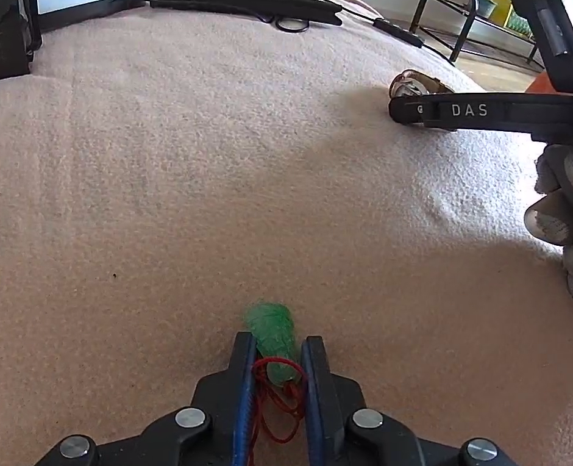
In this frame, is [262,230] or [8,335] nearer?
[8,335]

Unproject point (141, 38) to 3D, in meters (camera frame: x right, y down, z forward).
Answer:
(-0.122, -0.167, 0.274)

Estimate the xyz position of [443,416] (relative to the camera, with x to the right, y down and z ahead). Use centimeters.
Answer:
(5.8, 6.6, 11.7)

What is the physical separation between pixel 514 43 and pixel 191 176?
117.15 inches

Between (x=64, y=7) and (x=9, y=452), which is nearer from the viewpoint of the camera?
(x=9, y=452)

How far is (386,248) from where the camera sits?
0.538 feet

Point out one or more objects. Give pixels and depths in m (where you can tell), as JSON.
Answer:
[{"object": "watch", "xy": [415, 84], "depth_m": 0.243}, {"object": "green pendant", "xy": [275, 339], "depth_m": 0.120}, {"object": "pink blanket", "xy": [128, 208], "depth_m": 0.150}, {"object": "red cord", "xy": [275, 415]}]

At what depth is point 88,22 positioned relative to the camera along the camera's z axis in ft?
0.965

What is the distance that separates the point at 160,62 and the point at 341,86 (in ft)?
0.445

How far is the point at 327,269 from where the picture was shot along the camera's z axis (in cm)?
14.9

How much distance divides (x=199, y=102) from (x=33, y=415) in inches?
7.40

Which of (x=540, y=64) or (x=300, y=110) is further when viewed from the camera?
(x=540, y=64)

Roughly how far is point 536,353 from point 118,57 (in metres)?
0.329

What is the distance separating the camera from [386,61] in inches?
13.20

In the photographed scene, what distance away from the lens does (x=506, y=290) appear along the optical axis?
6.49 inches

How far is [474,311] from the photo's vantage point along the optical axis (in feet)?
0.498

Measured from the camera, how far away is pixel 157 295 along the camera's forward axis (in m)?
0.126

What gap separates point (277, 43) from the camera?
1.014 feet
